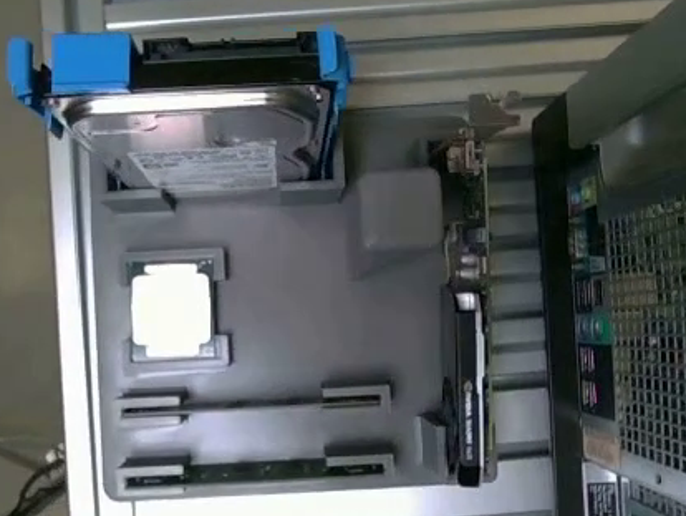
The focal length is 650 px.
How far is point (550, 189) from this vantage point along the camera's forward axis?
0.37 meters

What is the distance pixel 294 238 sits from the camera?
1.210 feet

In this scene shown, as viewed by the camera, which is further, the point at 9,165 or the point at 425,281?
the point at 9,165

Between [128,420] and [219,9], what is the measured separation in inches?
9.51

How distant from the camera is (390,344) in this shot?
365mm

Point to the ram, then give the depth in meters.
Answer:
[259, 472], 0.341 meters

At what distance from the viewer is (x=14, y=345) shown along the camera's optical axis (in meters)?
1.17

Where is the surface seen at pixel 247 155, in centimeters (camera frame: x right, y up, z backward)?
(-4.2, 4.4, -28.5)

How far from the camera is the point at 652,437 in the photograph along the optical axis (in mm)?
295

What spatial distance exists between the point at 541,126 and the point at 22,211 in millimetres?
1097

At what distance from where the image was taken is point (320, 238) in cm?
37.0

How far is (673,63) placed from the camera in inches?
9.88

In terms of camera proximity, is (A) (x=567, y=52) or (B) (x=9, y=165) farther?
(B) (x=9, y=165)

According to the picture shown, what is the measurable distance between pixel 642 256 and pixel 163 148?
21.4 cm

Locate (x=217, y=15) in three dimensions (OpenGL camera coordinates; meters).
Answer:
(-0.074, 0.142, -0.388)

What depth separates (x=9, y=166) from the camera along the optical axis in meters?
1.21

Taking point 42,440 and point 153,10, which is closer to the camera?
point 153,10

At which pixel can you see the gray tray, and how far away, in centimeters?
[290, 316], 36.4 centimeters

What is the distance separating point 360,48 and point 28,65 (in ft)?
0.73
